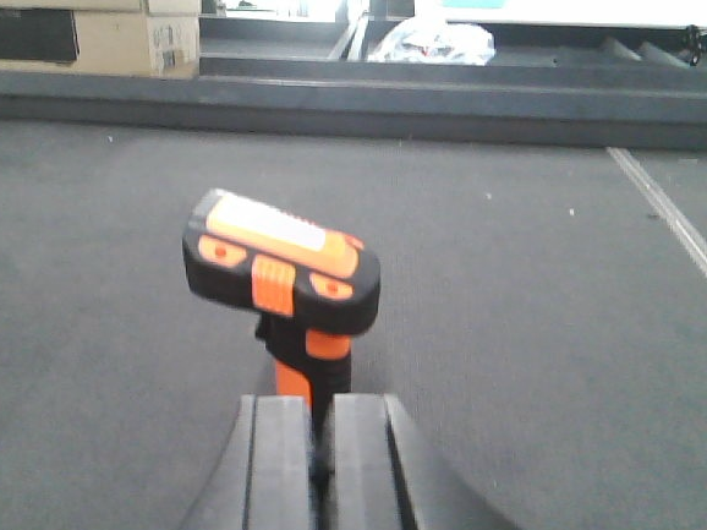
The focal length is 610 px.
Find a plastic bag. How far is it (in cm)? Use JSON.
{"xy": [422, 39], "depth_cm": 154.0}
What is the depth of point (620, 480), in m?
0.394
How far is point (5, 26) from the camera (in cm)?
91.7
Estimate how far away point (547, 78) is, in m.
1.080
